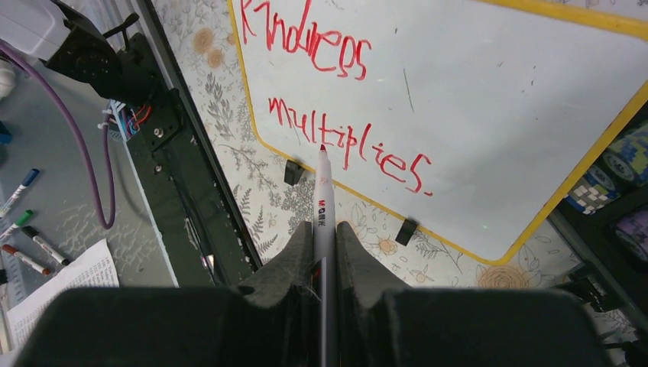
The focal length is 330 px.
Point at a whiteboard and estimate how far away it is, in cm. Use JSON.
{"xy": [477, 92], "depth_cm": 20.7}
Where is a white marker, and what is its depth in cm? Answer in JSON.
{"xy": [325, 204], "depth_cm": 14.0}
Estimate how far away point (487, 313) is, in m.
0.03
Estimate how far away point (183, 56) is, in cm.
50.4
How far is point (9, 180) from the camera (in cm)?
65.0
